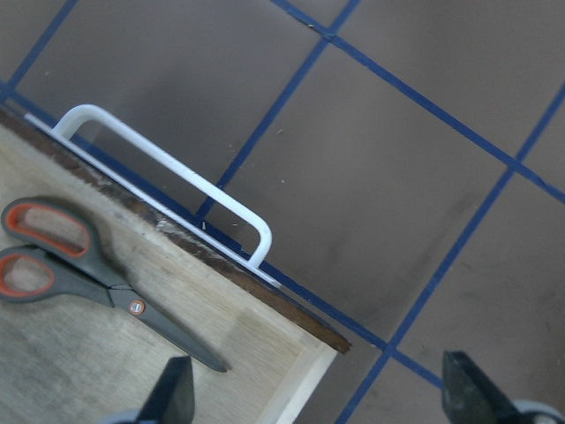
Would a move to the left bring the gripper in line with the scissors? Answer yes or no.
yes

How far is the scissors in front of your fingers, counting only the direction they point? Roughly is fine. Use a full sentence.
The remaining forward travel before the fingers are even with the scissors is 5 inches.

